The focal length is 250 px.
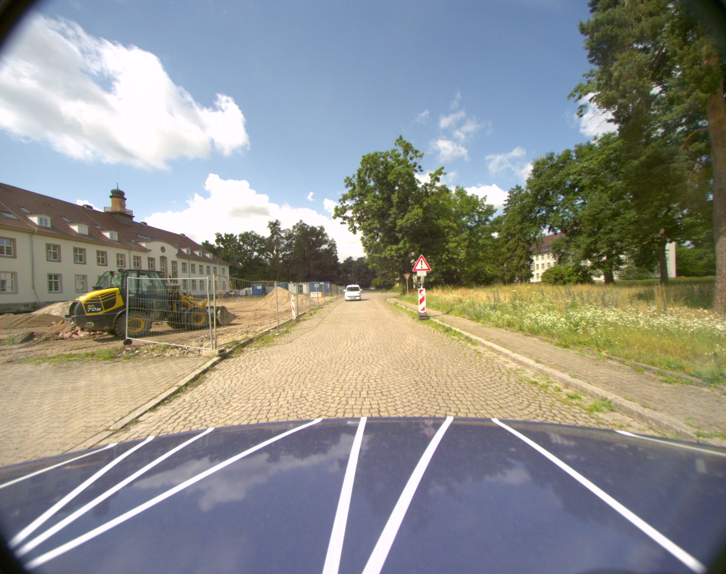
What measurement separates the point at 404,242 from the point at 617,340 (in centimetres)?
2460

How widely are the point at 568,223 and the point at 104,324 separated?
220ft

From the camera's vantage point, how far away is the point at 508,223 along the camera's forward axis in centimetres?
6174

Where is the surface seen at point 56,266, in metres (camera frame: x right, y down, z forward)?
(-38.79, -2.88, 32.16)

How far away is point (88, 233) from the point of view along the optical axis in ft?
121

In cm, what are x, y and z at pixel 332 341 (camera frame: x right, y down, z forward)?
(-102, 164, 815)

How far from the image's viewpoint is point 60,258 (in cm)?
3266

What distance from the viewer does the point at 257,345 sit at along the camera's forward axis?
8.29 m

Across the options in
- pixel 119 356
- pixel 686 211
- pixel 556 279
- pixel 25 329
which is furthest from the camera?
pixel 556 279

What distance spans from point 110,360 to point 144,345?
2.68 meters

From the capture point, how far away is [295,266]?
3115 inches

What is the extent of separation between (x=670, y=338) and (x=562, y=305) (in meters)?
6.78

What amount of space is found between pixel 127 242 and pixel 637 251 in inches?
3217

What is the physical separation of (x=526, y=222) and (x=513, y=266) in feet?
36.5

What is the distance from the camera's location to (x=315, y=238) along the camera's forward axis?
77.7 m

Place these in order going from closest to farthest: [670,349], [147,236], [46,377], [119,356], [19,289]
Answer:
[670,349] < [46,377] < [119,356] < [19,289] < [147,236]

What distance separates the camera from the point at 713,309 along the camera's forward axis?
9.32 m

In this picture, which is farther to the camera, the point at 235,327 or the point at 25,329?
the point at 25,329

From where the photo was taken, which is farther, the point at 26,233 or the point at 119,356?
the point at 26,233

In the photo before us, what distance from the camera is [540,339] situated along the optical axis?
254 inches

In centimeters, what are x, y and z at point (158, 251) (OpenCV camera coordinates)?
(-3918, -732, 4840)

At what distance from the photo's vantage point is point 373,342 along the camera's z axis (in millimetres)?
8103
